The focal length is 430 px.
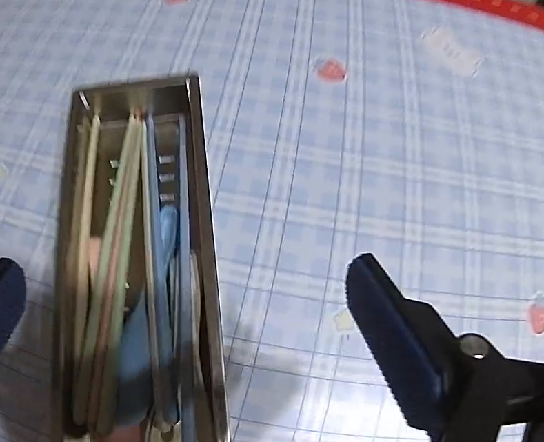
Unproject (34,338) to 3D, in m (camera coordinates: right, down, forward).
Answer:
(-0.153, 0.086, 0.247)

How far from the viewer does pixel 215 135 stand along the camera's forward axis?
12.55 inches

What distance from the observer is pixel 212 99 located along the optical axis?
332 millimetres

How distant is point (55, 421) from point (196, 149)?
188 mm

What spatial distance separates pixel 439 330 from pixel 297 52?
32.1 cm

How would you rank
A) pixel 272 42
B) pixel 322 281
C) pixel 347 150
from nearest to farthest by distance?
pixel 322 281 → pixel 347 150 → pixel 272 42

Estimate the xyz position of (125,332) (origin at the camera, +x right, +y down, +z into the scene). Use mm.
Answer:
(-84, 69, 238)

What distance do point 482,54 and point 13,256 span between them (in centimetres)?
46.4

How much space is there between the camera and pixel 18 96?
1.056ft

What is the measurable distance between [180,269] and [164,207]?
4.9 cm

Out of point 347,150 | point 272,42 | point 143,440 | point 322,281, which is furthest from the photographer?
point 272,42

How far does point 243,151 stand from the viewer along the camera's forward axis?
315 millimetres

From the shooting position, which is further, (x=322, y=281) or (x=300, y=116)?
(x=300, y=116)

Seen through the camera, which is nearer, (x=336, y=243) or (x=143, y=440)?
(x=143, y=440)

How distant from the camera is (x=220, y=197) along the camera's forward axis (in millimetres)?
299

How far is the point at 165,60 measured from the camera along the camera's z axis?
347 mm

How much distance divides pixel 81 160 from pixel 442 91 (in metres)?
0.309

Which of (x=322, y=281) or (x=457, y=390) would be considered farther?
(x=322, y=281)

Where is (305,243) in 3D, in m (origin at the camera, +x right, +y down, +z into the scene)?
(0.023, 0.015, 0.290)

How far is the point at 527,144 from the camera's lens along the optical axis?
1.101 feet

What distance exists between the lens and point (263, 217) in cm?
29.6

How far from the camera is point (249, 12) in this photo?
0.377 m

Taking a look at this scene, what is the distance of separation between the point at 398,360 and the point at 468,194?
0.257m
